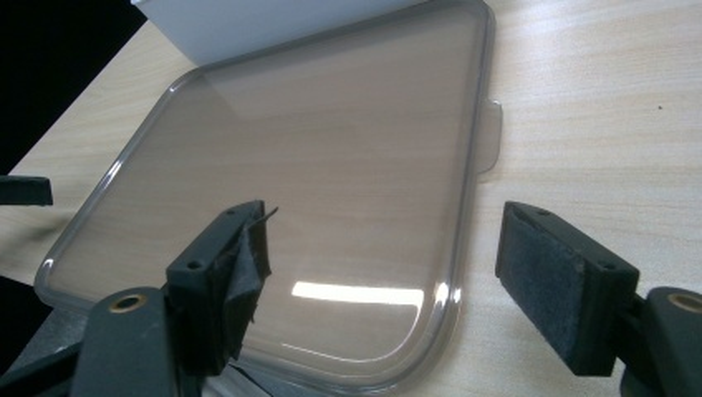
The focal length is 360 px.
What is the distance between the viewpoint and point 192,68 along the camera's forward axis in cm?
38.4

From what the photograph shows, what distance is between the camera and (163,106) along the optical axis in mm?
363

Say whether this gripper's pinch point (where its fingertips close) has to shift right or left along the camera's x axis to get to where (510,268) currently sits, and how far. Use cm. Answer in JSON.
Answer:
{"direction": "right", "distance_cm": 3.1}

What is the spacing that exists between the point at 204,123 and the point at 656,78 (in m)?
0.297

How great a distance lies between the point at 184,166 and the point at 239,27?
0.433ft

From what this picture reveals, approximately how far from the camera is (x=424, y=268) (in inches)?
5.93

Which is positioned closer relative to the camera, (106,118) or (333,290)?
(333,290)

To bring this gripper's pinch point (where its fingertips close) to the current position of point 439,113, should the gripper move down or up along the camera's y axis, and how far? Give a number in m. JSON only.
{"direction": "up", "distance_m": 0.053}

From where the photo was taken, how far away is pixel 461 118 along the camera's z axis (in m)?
0.187

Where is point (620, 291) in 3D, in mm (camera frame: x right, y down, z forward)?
(45, 16, 60)

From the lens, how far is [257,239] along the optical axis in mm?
91

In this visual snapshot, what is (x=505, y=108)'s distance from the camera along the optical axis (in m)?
0.178

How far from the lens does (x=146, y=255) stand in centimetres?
23.8

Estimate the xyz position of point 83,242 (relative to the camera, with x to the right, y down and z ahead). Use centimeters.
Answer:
(-21.2, 3.5, 28.4)

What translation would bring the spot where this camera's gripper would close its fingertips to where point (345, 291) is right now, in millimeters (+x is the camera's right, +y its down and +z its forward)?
(-11, 35, 48)

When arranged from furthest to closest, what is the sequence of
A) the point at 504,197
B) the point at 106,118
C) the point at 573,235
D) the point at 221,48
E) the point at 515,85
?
the point at 106,118
the point at 221,48
the point at 515,85
the point at 504,197
the point at 573,235

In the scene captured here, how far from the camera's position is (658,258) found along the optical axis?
0.118m

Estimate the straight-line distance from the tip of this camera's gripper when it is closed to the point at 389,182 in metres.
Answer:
0.074

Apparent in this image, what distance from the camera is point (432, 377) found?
0.417 feet

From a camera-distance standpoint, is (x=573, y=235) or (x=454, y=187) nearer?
(x=573, y=235)

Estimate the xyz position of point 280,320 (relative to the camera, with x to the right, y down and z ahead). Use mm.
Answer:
(-32, 57, 167)

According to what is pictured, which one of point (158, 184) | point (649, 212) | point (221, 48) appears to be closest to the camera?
point (649, 212)

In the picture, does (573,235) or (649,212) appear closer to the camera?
(573,235)

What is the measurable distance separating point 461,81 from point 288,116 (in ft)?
0.389

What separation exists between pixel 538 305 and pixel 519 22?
0.191 metres

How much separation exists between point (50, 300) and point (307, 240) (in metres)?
0.215

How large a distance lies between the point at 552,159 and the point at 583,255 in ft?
0.340
